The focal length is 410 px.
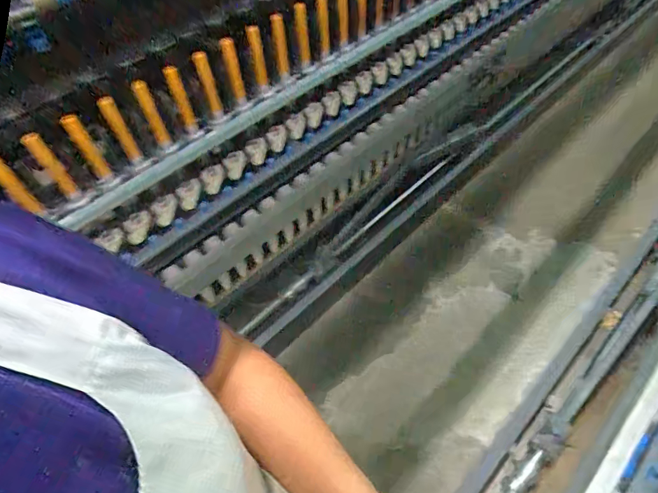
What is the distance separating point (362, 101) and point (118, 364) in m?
1.162

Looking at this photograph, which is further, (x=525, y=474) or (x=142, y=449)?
(x=525, y=474)

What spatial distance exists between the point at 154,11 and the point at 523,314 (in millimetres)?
1483

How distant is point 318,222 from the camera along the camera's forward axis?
1501 millimetres

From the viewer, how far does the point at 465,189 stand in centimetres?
166.9

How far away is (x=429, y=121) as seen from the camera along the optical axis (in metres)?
1.517

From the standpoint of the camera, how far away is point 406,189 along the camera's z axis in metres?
1.669

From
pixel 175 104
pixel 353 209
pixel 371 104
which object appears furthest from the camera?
pixel 353 209

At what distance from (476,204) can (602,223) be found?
480 mm

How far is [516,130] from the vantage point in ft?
5.239

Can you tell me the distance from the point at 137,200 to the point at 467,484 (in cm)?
116.5

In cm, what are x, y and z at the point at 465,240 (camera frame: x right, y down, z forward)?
(55.2, -2.5, 165.8)

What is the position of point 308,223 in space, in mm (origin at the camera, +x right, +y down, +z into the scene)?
(-73, -84, 1471)

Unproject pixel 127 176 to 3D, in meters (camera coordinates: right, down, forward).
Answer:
(-0.417, -0.146, 0.850)

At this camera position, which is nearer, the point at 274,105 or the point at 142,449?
the point at 142,449

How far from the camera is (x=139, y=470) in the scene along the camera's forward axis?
0.209m

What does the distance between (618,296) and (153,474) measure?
5.330ft

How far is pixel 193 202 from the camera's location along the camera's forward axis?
1011 mm

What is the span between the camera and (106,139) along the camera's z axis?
2.634 feet

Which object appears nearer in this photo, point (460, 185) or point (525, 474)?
point (525, 474)

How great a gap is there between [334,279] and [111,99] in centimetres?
101.2

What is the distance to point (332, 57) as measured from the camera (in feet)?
3.586

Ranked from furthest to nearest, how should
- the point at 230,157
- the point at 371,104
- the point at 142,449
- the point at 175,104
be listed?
the point at 371,104, the point at 230,157, the point at 175,104, the point at 142,449
